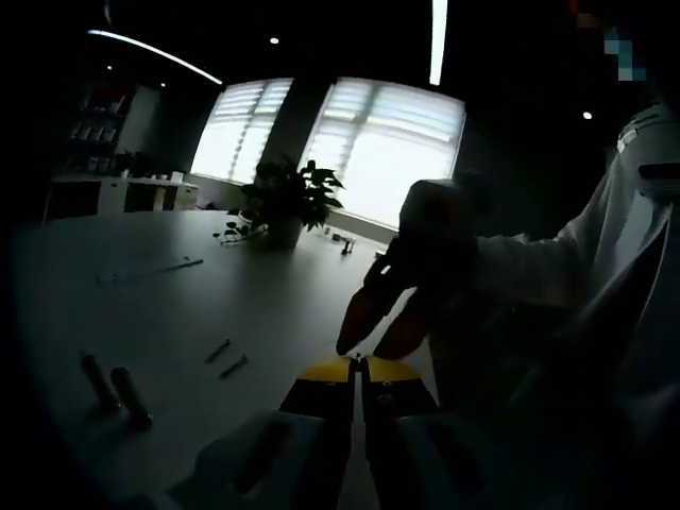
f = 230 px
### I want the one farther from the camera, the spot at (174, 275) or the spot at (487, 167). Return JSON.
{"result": "spot at (487, 167)"}

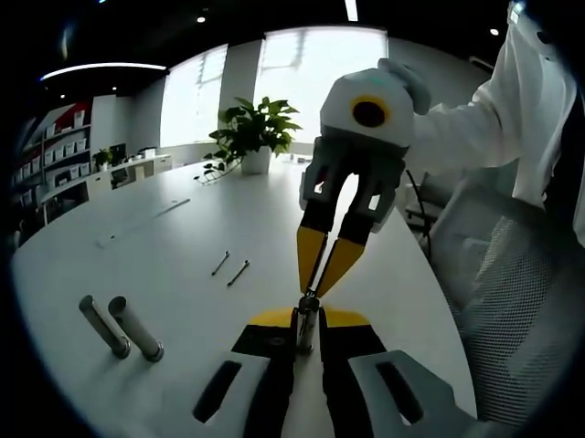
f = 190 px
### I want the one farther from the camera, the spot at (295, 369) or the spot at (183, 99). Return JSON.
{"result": "spot at (183, 99)"}

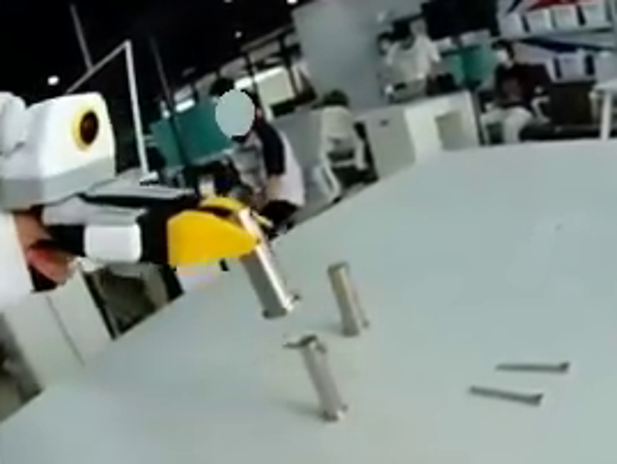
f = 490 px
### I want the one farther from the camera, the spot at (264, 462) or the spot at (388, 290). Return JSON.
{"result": "spot at (388, 290)"}

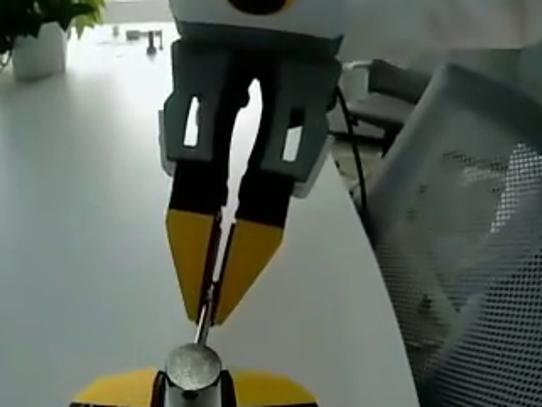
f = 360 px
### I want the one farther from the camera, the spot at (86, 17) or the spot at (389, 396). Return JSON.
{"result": "spot at (86, 17)"}

